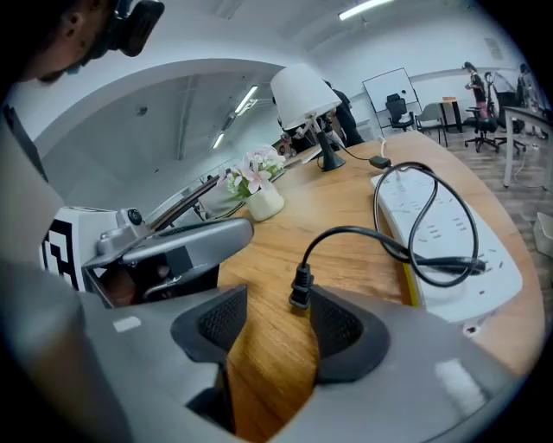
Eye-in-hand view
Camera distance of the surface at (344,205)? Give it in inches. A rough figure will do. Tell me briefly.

The camera is separated from the surface at (344,205) by 9 inches.

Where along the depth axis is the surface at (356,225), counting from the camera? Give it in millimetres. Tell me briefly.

The camera is separated from the surface at (356,225) by 170 millimetres.

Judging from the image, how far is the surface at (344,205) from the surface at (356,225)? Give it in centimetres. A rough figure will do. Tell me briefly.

Straight-line distance, the surface at (344,205) to the surface at (356,225): 6 centimetres.

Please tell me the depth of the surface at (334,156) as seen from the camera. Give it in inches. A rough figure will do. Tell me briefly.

The camera sees the surface at (334,156) at a depth of 16 inches.

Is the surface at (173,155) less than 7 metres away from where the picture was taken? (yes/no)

yes

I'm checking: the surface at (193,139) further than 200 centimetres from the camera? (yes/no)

yes

